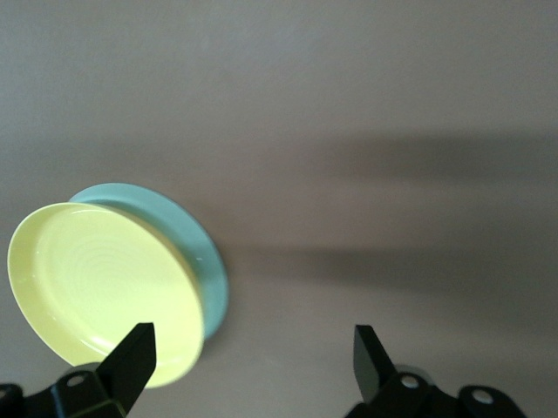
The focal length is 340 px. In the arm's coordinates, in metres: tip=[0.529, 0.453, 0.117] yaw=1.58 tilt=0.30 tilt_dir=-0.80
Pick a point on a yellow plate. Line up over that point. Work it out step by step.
Yellow plate: at (93, 272)
Where the gripper would land: (298, 238)
Offset right in the image: about -0.196 m
Offset up in the image: about -0.047 m
Image right, in the arm's axes = (cos(yaw), sin(yaw)) = (cos(1.58), sin(1.58)) = (-0.009, 1.000)
Image up, in the arm's axes = (-sin(yaw), cos(yaw)) = (-1.000, -0.009)
Move = offset right * image right + offset up * image up = -0.196 * (-0.009, 1.000) + (-0.047) * (-1.000, -0.009) = (0.049, -0.196) m
Target = tip + move = (0.529, 0.453) + (0.049, -0.196) = (0.578, 0.257) m
Length of the move = sqrt(0.049^2 + (-0.196)^2) = 0.202 m
Lined up before the move (within 0.02 m)? 0.202 >= 0.02, so no
